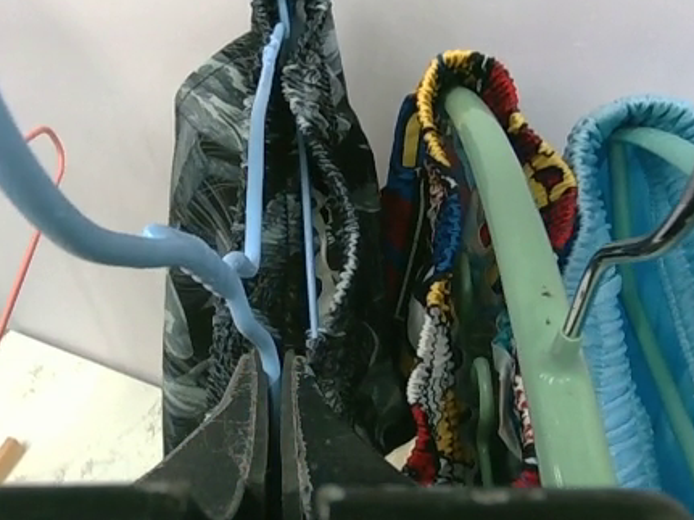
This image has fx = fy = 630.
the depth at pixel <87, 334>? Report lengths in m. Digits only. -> 0.721
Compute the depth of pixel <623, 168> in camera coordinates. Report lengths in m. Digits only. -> 0.214
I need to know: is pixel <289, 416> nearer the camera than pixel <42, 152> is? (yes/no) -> Yes
